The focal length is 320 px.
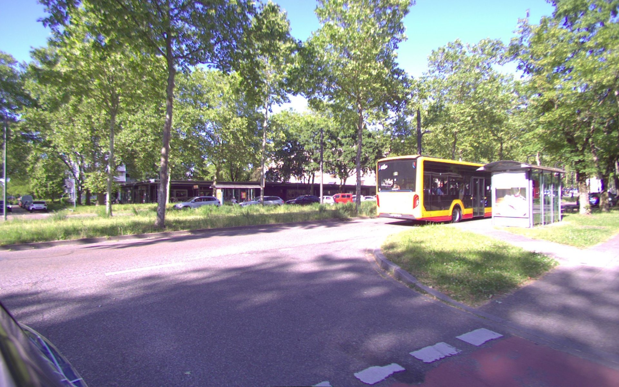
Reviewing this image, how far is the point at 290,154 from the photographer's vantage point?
168ft

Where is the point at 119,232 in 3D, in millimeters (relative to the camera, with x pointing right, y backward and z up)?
(-6980, -12127, -1455)

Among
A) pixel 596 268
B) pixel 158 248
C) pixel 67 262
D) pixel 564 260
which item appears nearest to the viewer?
pixel 596 268

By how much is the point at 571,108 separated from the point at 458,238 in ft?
38.1

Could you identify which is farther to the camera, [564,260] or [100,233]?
[100,233]

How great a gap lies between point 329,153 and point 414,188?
37610 mm

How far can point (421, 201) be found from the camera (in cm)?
1432

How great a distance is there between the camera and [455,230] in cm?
1192

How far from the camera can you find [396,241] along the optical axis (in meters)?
9.14

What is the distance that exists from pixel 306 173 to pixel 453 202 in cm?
3879

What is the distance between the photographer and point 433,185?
15483mm

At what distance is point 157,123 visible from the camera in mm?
35948

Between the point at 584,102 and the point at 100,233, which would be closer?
the point at 100,233

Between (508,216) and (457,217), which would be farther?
(457,217)

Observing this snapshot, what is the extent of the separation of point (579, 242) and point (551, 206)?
272 inches

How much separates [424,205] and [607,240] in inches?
242

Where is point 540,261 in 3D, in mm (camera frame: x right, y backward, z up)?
(4733, -6450, -1337)

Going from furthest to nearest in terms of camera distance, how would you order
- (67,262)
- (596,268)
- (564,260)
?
1. (67,262)
2. (564,260)
3. (596,268)

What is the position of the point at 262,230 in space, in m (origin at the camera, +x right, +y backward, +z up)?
(-1.85, -14.25, -1.65)

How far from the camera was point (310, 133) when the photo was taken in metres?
52.2

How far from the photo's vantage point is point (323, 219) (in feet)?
59.0

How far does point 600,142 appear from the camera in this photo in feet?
79.8

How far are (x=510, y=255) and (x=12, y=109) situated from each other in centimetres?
5344
